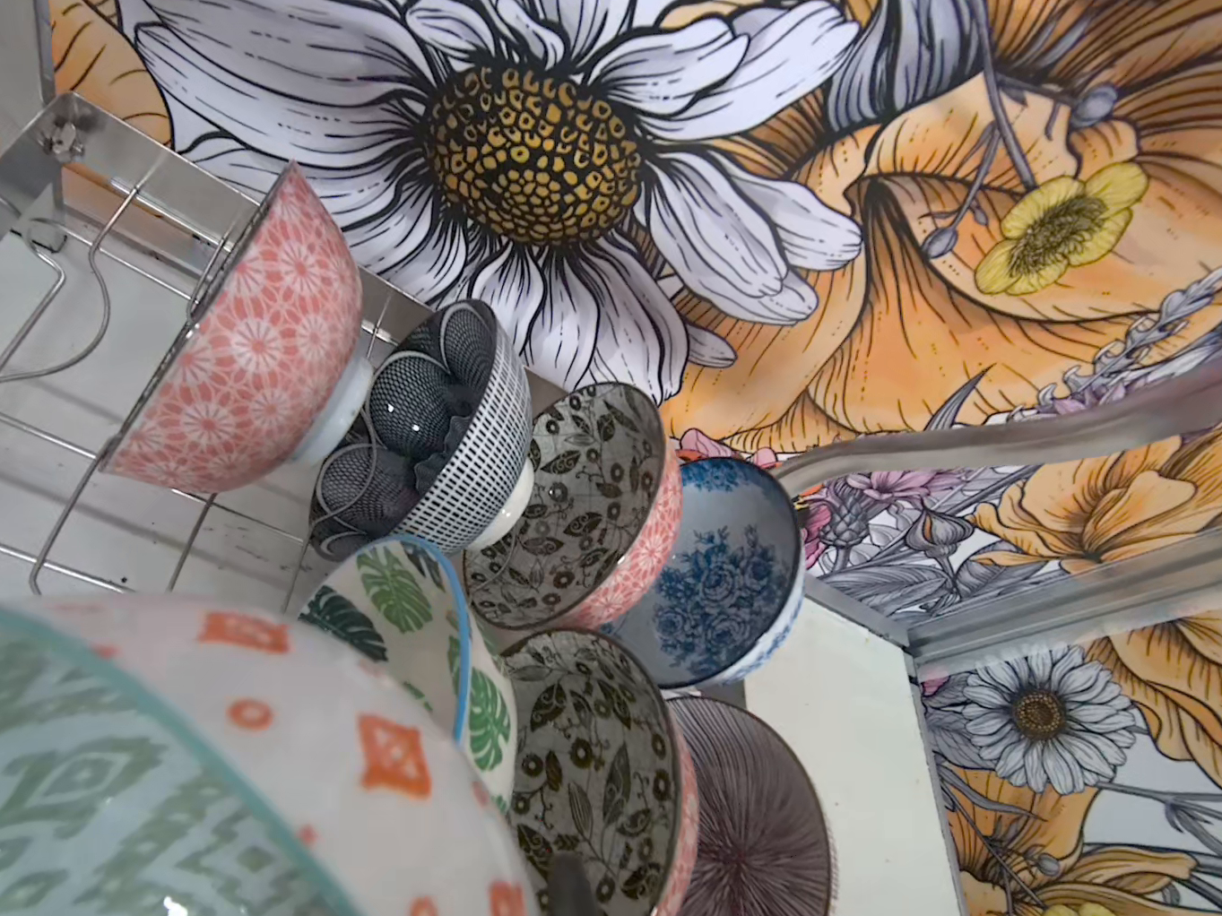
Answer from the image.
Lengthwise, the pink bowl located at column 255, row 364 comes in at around 4 in.
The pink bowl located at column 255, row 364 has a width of 2 in.
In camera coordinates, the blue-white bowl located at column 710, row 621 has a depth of 13 in.
